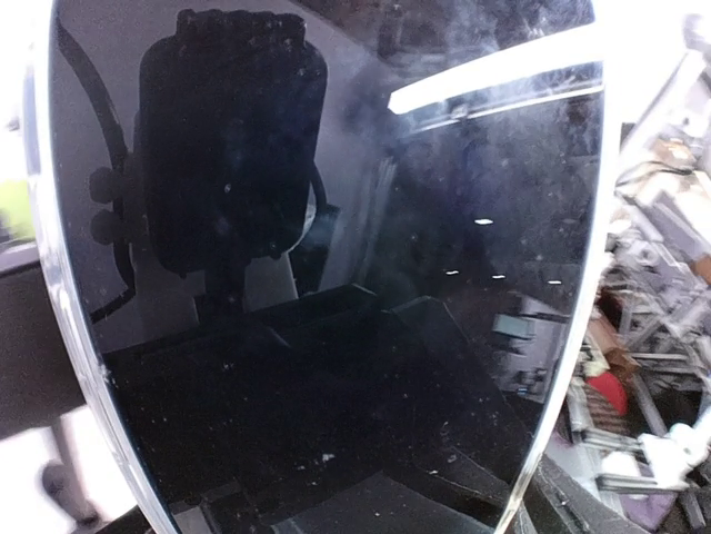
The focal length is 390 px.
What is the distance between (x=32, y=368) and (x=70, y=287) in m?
0.356

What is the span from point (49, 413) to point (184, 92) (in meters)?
0.366

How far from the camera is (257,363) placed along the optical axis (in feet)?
0.179

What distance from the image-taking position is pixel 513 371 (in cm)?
6.2

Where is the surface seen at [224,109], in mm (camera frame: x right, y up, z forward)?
(-17, 20, 45)

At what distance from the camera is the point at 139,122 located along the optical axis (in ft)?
0.141

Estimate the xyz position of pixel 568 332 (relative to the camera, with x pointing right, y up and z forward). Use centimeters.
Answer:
(3.5, -1.1, 5.9)

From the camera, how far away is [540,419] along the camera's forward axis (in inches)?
2.50

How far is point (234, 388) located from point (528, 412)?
5.0 cm

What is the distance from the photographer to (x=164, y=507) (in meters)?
0.056

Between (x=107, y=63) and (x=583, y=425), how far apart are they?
2.812 ft

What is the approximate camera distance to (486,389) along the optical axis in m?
0.063

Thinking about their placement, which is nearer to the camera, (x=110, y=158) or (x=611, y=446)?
(x=110, y=158)

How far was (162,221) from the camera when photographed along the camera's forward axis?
0.154 ft

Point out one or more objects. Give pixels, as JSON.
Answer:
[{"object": "dark phone screen", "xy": [333, 245]}]

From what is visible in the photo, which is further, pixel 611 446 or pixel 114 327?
pixel 611 446

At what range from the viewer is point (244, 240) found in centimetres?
5.0
